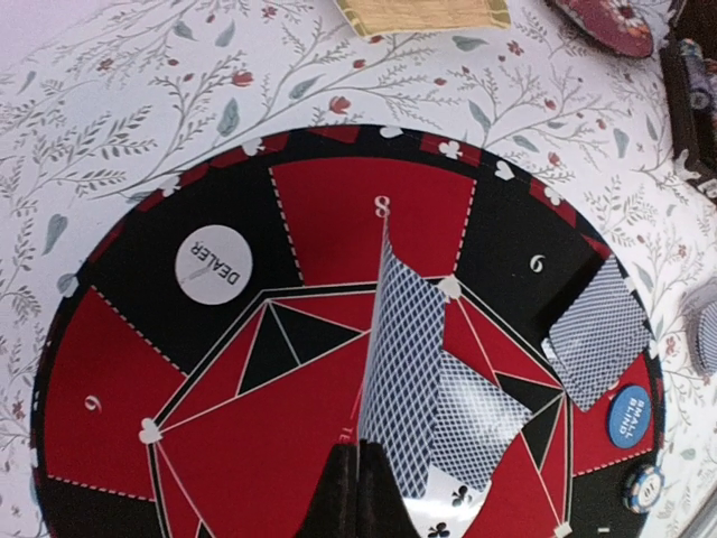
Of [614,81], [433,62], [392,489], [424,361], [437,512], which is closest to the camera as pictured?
[392,489]

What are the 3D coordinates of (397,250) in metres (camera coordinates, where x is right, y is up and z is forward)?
(0.025, 0.008, 0.227)

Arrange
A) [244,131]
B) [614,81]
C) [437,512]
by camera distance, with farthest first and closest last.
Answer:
1. [614,81]
2. [244,131]
3. [437,512]

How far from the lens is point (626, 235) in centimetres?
25.3

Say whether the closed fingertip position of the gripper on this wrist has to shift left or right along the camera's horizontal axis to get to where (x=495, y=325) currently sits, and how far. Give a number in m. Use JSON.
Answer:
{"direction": "right", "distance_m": 0.087}

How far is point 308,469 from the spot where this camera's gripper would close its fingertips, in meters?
0.13

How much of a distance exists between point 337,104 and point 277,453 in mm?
225

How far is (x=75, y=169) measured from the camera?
0.718 ft

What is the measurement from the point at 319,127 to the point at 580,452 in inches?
11.34

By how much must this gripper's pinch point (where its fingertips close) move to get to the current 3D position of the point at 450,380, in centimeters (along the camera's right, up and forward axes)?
(5.5, -1.6, 11.8)

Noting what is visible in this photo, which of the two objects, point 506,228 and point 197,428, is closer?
point 197,428

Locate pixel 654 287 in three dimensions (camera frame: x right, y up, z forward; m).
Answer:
(0.246, -0.019, 0.247)

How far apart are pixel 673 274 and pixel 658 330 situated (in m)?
0.06

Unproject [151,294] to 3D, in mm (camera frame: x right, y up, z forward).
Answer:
(-123, -18, 208)

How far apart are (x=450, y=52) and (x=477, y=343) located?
0.22 meters

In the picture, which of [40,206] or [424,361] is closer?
[424,361]

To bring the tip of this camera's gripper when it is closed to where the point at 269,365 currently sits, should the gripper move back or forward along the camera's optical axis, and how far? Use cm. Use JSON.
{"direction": "forward", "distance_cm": 11.4}

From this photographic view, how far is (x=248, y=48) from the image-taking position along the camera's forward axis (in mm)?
249

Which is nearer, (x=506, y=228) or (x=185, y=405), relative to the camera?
(x=185, y=405)

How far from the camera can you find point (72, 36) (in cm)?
24.0

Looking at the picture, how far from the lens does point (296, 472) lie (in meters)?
0.20

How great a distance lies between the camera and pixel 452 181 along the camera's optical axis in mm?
240

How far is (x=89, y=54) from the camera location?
237 millimetres

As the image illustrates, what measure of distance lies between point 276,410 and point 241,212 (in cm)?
11.9

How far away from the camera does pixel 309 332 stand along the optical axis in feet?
0.70

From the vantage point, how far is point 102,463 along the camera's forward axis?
183 millimetres
